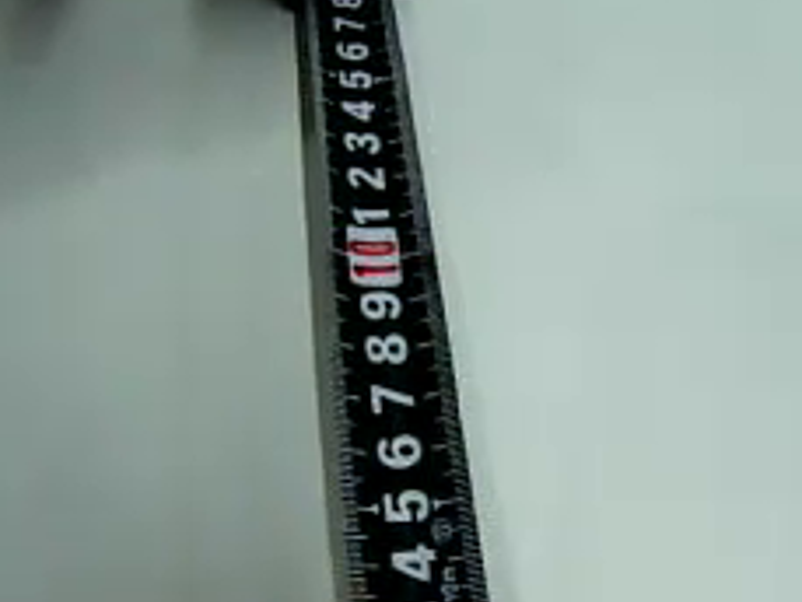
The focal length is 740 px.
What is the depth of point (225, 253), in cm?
15.7
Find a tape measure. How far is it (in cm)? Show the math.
Position in the image: (408, 526)
Edge pixels: (322, 401), (454, 382)
Span in pixels = sqrt((454 - 322)^2 + (401 - 382)^2) = 133 px
Actual span ≈ 2.3 cm
Distance from the camera = focal length * actual span / span in pixels = 740 * 2.3 / 133 = 12.8 cm
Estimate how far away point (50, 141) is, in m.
0.170
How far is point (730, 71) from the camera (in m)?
0.170
